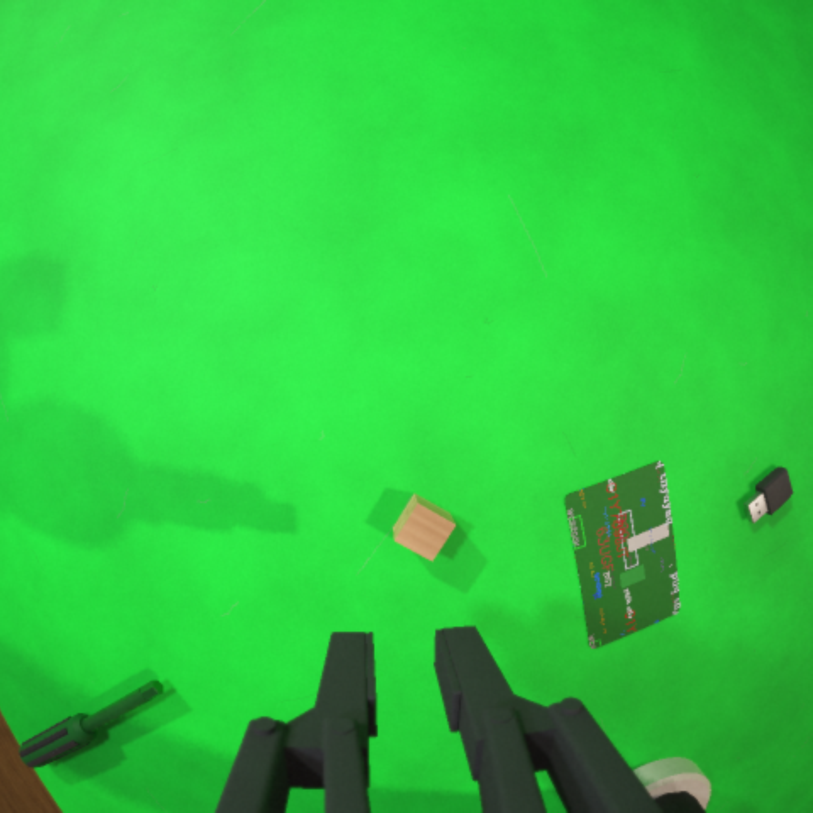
would 0.11m of forward travel leave the gripper short of the USB stick
[1] No
[2] Yes
Answer: 1
Give the distance from the end effector fingertips to the card.
[1] 0.077m
[2] 0.141m
Answer: 2
If the end effector travels 0.09m straight along where it's pointed, does it stop short of the block?
[1] No
[2] Yes
Answer: 1
Should the TCP slide left or right to align with the screwdriver?
[1] left
[2] right
Answer: 1
Calculate the tool-frame translation, excluding approach, that aligns the gripper with the block. Measure in meters.
Answer: 0.014m to the right; 0.013m up
You're trying to reach the USB stick. Move left or right?
[1] right
[2] left
Answer: 1
In gripper-forward terms, how far away is the screwdriver from the tips?
[1] 0.154m
[2] 0.078m
[3] 0.109m
Answer: 2
